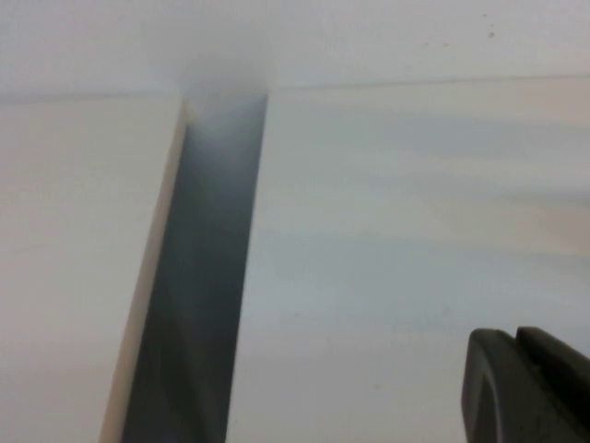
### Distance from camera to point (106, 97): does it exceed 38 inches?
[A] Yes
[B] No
B

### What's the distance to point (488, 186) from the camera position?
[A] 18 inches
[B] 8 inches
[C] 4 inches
A

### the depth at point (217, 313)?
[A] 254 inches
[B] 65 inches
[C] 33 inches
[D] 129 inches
C

